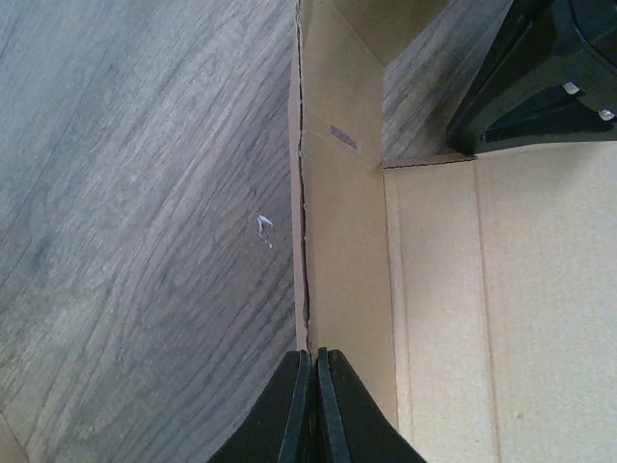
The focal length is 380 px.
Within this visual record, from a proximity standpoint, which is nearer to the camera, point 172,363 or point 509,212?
point 509,212

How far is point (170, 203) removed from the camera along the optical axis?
28.4cm

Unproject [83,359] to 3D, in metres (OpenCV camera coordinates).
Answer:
(-0.187, 0.102, 0.305)

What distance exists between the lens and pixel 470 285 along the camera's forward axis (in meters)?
0.201

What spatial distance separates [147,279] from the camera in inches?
11.28

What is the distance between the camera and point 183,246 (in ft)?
0.905

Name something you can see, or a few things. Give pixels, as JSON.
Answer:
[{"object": "raised side panel", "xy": [342, 241]}]

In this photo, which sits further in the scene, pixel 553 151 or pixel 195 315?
pixel 195 315

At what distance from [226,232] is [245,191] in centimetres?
3.2

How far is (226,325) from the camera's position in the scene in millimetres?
258

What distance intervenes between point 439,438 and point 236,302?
14.6cm

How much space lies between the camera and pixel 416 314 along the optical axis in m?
0.210

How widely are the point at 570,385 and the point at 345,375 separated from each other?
167 mm

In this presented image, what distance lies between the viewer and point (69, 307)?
1.036ft

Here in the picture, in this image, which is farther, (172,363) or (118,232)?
(118,232)

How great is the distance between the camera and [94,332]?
303mm

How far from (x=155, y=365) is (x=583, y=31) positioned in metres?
0.300

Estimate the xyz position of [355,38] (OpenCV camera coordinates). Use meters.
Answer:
(0.022, -0.101, 0.193)
